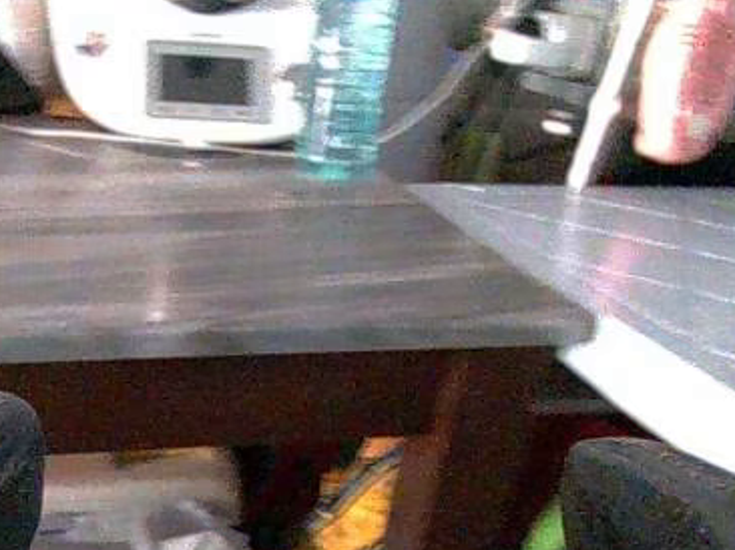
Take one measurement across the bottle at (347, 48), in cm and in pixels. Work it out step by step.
Real size ~ 6.9 cm
Opposite edges: (311, 44), (391, 53)
Apparent size = sqrt((391 - 311)**2 + (53 - 44)**2) = 81 px
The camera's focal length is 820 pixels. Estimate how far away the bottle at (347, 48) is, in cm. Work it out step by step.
Distance = focal length * real size / apparent size = 820 * 6.9 / 81 = 69.9 cm
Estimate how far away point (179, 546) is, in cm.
92.3
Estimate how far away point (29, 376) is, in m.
0.42
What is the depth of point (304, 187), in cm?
69.9
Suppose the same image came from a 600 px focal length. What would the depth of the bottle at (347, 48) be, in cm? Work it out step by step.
Distance = focal length * real size / apparent size = 600 * 6.9 / 81 = 51.1 cm
